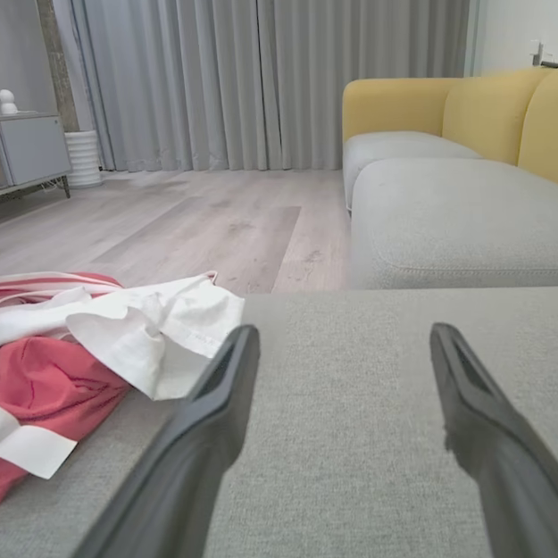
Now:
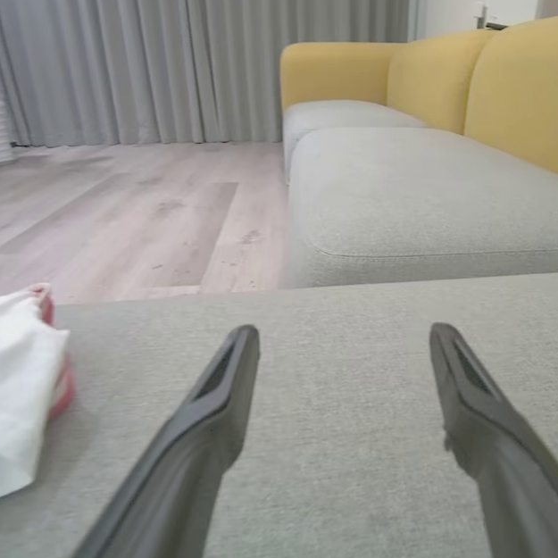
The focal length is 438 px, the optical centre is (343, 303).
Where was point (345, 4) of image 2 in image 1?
[405, 41]
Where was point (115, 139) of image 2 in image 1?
[189, 166]
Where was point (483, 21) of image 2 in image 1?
[538, 59]
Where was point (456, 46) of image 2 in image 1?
[511, 83]
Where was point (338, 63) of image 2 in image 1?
[397, 98]
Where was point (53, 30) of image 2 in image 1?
[140, 68]
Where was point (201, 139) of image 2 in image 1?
[265, 167]
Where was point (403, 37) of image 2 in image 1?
[459, 71]
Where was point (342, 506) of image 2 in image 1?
[425, 409]
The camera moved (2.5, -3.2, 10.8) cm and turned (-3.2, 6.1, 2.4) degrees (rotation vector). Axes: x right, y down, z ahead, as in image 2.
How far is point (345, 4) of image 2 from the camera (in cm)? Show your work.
Same point in image 1: (405, 41)
Lens distortion: too large to triangulate
Depth by eye ≈ 310.3 cm
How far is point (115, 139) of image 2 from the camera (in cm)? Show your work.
Same point in image 1: (189, 166)
Lens distortion: small
With the camera's turn undone = (189, 166) rotated by (3.2, -6.1, -2.4) degrees = (124, 140)
Disparity in x = 124 - 115 = 9 px, too small to triangulate
Depth by eye ≈ 330.0 cm
